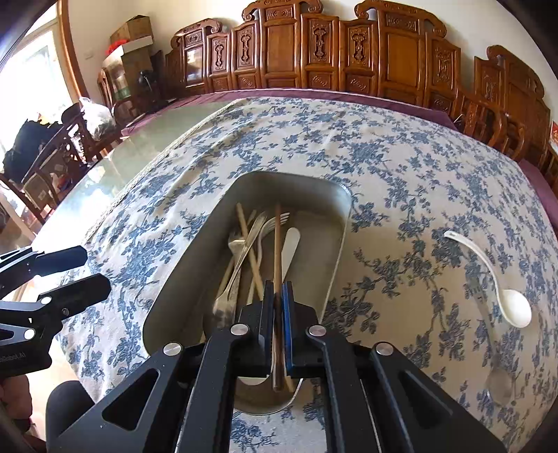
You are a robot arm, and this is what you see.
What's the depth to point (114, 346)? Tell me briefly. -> The depth is 16.5 centimetres.
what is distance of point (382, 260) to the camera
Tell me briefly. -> It's about 20.5 centimetres away.
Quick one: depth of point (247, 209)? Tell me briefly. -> That's 24.3 centimetres.
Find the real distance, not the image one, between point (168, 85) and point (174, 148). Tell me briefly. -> 157.7 centimetres or so.
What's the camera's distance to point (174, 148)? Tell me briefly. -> It's roughly 43.1 centimetres from the lens.
